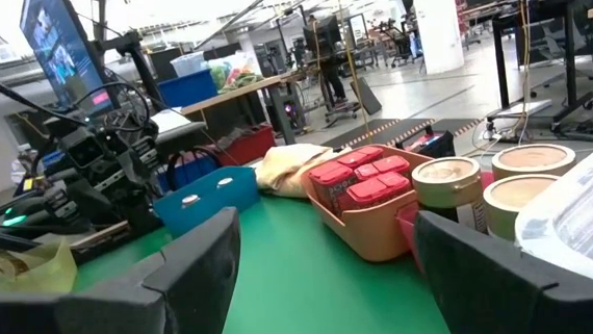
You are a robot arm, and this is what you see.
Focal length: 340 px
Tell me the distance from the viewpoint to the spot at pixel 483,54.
17.1 feet

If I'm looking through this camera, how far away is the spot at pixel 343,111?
15.9 feet

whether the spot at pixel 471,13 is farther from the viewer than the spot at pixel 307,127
no

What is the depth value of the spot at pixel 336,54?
14.0 feet

